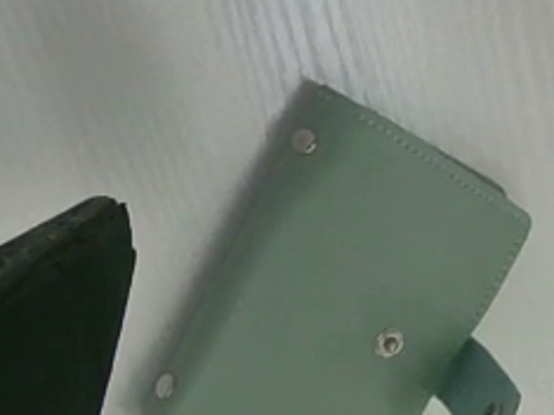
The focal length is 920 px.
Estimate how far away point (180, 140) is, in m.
0.23
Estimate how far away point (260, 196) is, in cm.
24.5
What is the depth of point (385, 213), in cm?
25.2
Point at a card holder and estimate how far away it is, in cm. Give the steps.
Location: (368, 253)
Endpoints: (220, 262), (517, 405)
Size in pixels = √((517 - 220)² + (405 - 262)²) = 330 px
Physical size ≈ 9.0 cm
Distance = focal length · physical size / size in pixels = 920 · 9.0 / 330 = 25.1 cm
